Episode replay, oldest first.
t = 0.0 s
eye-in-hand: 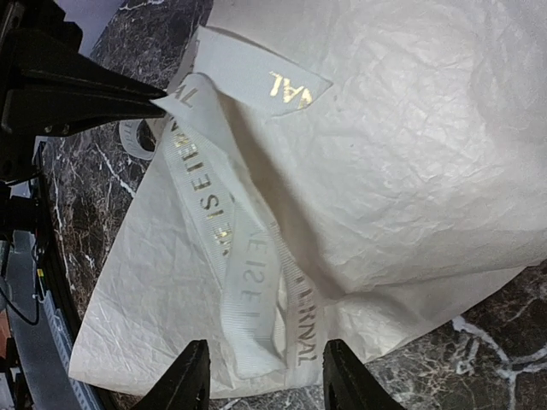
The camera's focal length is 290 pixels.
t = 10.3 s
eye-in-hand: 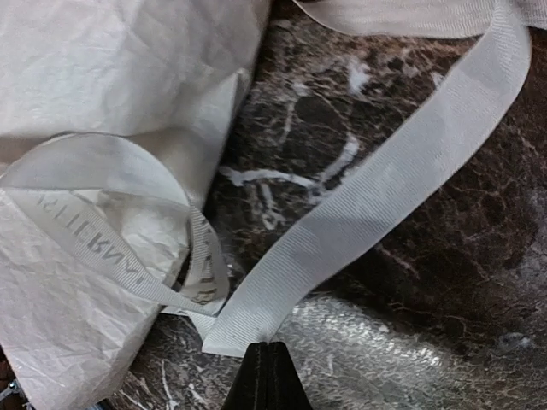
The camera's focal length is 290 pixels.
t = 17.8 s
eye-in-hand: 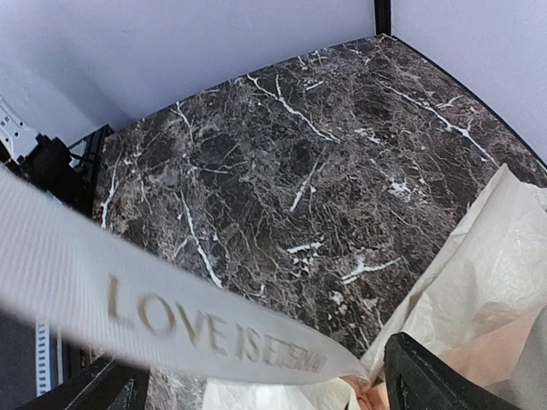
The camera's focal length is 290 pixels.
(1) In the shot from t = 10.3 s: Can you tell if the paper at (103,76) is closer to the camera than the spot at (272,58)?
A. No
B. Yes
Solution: B
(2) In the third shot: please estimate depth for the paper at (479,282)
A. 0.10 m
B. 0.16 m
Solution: B
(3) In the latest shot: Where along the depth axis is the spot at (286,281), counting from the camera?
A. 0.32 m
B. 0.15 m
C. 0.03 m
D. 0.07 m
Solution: A
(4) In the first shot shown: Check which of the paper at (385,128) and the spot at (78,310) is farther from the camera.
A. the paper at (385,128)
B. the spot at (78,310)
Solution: B
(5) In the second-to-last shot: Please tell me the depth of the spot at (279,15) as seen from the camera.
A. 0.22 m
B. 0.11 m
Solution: B
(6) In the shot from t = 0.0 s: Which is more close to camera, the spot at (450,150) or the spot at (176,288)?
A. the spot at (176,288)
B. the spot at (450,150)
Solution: B
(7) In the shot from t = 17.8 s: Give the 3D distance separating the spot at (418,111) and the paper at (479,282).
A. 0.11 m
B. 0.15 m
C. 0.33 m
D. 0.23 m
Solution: C
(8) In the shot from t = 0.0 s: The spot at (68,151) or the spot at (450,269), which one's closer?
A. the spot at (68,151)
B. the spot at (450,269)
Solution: B
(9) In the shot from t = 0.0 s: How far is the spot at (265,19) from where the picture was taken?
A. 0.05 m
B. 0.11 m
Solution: B
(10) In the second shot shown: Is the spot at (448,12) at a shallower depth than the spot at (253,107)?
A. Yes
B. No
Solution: A
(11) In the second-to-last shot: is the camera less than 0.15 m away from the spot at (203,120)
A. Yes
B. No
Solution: A
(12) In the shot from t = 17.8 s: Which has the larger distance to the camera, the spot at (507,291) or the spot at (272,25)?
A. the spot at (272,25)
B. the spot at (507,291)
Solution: A
